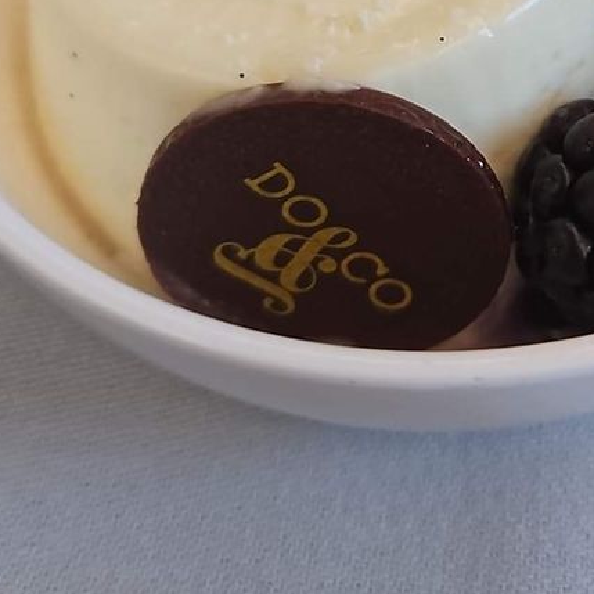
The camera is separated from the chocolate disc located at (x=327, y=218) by 201 mm.
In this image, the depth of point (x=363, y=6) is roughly 211 mm.
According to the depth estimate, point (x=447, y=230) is 201 mm from the camera.
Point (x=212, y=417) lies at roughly 211 mm from the camera.
